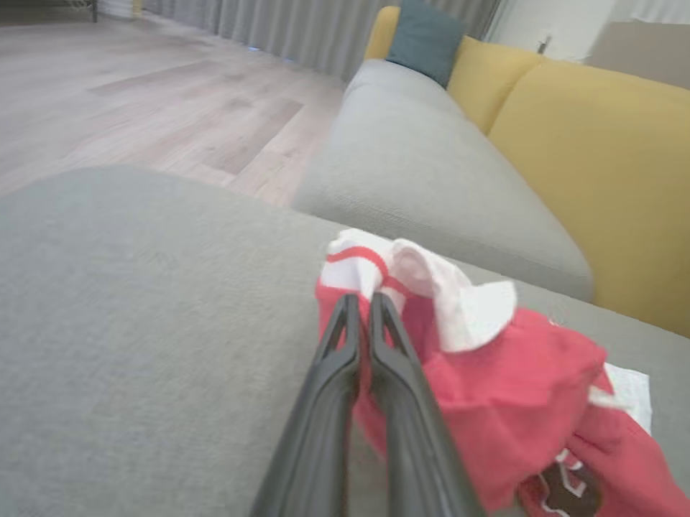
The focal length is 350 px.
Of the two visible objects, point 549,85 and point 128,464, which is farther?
point 549,85

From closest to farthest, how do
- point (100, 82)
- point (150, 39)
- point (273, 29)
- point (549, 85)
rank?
point (549, 85), point (100, 82), point (150, 39), point (273, 29)

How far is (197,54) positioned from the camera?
7.990ft

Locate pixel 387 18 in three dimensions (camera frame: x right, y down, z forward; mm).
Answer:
(286, -1633, 2402)

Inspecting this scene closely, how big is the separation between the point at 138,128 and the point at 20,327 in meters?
1.334

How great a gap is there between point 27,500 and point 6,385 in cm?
6.2

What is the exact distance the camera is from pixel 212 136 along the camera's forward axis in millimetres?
1431

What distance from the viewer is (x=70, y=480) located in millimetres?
145

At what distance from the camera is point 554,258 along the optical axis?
59.1 centimetres

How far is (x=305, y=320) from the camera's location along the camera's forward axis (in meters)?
0.251

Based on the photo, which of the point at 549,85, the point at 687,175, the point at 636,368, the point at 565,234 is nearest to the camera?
the point at 636,368

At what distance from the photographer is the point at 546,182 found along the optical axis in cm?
92.1

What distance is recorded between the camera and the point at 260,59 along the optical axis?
294.5cm

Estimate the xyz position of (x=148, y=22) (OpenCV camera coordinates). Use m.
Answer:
(-1.541, -1.855, 2.823)

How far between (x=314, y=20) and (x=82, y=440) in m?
3.732

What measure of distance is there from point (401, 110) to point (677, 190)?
0.708 m

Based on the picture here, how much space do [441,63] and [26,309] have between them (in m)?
2.710

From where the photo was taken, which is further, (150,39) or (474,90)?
(150,39)

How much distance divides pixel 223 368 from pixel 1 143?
48.48 inches

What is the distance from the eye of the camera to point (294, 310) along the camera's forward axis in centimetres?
25.8

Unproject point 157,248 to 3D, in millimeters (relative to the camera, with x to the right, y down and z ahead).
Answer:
(-145, -7, 279)

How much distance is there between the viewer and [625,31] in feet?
4.190
